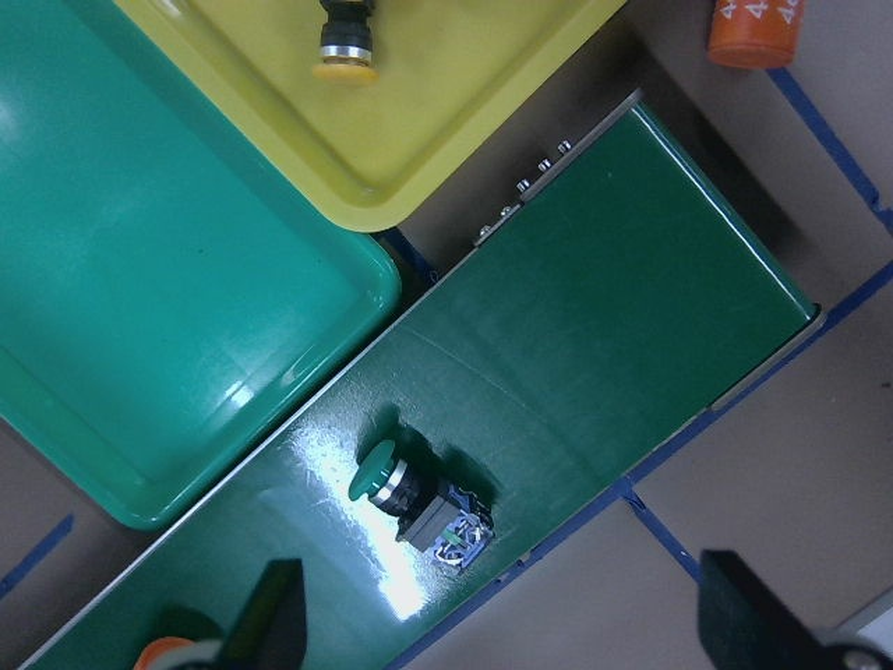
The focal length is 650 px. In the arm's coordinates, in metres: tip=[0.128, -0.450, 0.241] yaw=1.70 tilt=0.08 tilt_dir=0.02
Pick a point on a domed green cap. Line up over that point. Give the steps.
Domed green cap: at (380, 464)
Where the gripper would land: (476, 382)
Offset right in the picture ~ -0.051 m
Offset up in the picture ~ -0.041 m
Picture right, in the arm's axes = (cos(yaw), sin(yaw)) = (cos(1.70), sin(1.70)) = (-0.129, 0.992)
Picture up, in the arm's axes = (-sin(yaw), cos(yaw)) = (-0.992, -0.129)
Move = offset right * picture right + offset up * picture up = -0.051 * (-0.129, 0.992) + (-0.041) * (-0.992, -0.129) = (0.047, -0.045) m
Goal = tip + move = (0.128, -0.450) + (0.047, -0.045) = (0.175, -0.495) m
Distance to move = sqrt(0.047**2 + (-0.045)**2) = 0.065 m
Lined up before the move (within 0.02 m)? 0.065 >= 0.02, so no
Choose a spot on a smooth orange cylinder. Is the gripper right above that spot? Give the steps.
Smooth orange cylinder: at (755, 34)
Where the gripper would land: (476, 382)
Offset right in the picture ~ 0.144 m
Offset up in the picture ~ 0.171 m
Picture right, in the arm's axes = (cos(yaw), sin(yaw)) = (cos(1.70), sin(1.70)) = (-0.129, 0.992)
Picture up, in the arm's axes = (-sin(yaw), cos(yaw)) = (-0.992, -0.129)
Move = offset right * picture right + offset up * picture up = 0.144 * (-0.129, 0.992) + 0.171 * (-0.992, -0.129) = (-0.188, 0.121) m
Goal = tip + move = (0.128, -0.450) + (-0.188, 0.121) = (-0.060, -0.329) m
Distance to move = sqrt((-0.188)**2 + 0.121**2) = 0.224 m
Lined up (within 0.02 m)? 0.224 >= 0.02, so no
